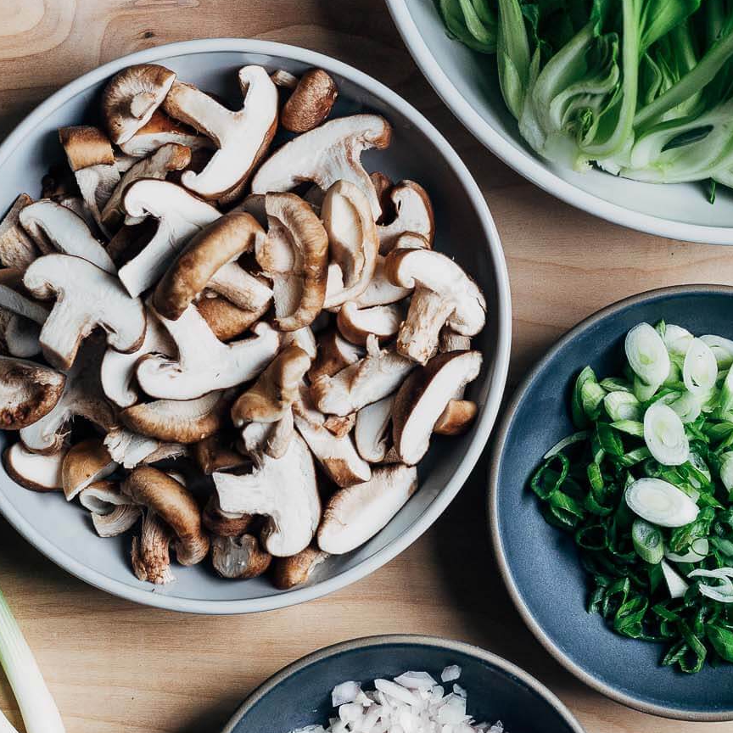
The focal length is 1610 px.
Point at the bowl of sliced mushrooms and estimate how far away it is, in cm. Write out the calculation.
Location: (222, 326)
Edges: (9, 520), (436, 136)
Span in the image = sqrt((436 - 9)**2 + (520 - 136)**2) = 574 px
Physical span ~ 17.3 cm
Depth = focal length * physical span / span in the image = 1610 * 17.3 / 574 = 48.5 cm
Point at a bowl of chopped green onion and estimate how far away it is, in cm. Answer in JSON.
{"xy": [705, 501], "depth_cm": 51.4}
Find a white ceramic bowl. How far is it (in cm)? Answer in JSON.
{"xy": [396, 159], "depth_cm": 50.7}
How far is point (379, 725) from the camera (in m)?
0.517
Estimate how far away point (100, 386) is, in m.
0.485
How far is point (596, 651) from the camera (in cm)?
52.2
